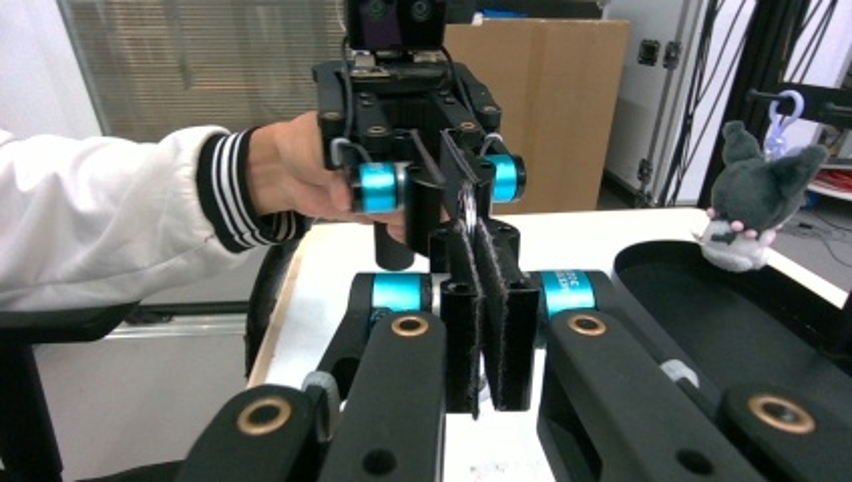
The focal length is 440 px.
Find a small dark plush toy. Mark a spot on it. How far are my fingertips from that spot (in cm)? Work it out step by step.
Where the fingertips would meet: pixel (460, 265), depth ≈ 11.2 cm
Small dark plush toy: pixel (762, 185), depth ≈ 36.4 cm
Ahead = object depth − fingertip depth = 36.4 − 11.2 = 25.2 cm
Right of the fingertips ≈ 27.4 cm
Down from the fingertips ≈ -5.2 cm
Distance = √(ahead² + right² + down²) = √(25.2² + 27.4² + (-5.2)²) = 37.6 cm
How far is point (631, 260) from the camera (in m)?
0.456
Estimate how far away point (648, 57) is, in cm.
208.4
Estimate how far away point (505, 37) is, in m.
1.708
